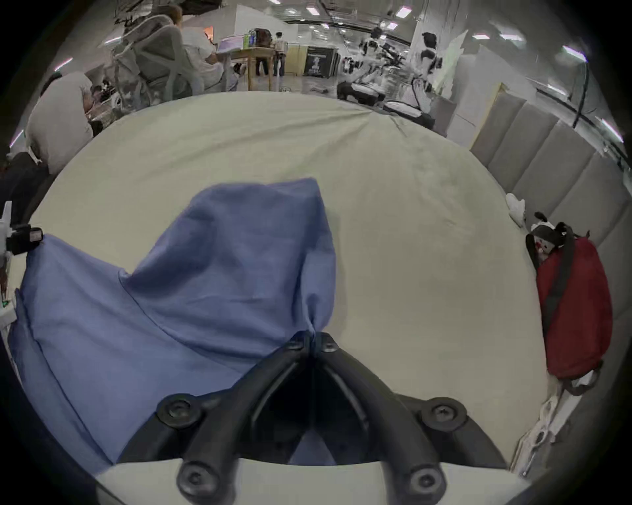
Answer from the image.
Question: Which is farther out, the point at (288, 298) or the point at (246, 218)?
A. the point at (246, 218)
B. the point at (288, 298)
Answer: A

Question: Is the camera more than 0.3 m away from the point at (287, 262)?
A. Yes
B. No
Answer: B

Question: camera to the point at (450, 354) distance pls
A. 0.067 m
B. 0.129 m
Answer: B

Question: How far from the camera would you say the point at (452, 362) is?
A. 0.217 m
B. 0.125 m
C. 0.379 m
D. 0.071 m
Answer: B

